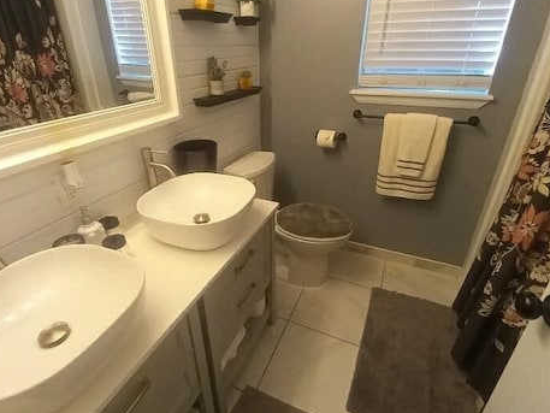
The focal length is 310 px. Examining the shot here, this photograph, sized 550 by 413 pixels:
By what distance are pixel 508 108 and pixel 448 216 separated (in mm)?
664

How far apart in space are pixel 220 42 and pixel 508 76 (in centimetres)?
145

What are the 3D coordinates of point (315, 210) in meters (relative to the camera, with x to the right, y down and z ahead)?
(0.26, 0.02, 2.00)

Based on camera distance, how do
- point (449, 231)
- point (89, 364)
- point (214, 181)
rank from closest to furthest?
point (89, 364) → point (214, 181) → point (449, 231)

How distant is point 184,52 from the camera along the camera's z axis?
1372mm

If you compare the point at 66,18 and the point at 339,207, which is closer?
the point at 66,18

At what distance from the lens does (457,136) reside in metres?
1.72

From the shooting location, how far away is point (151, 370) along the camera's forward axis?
2.59ft

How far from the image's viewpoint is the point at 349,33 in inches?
66.9

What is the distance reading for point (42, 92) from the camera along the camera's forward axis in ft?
3.05

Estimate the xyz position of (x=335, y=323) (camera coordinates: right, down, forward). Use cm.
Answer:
(33, 65, 177)

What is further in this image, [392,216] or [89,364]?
[392,216]

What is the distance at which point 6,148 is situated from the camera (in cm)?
83

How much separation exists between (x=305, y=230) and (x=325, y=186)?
489mm

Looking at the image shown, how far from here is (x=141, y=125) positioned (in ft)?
3.93

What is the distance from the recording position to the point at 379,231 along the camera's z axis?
2.16m

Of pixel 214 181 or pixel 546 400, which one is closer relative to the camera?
pixel 546 400

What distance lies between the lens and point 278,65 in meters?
1.92

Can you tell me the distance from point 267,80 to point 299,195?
83cm

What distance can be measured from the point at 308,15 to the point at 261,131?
777mm

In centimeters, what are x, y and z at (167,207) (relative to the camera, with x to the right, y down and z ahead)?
(-43, 0, 122)

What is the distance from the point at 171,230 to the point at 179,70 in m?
0.80

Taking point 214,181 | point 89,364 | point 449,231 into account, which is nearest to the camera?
point 89,364
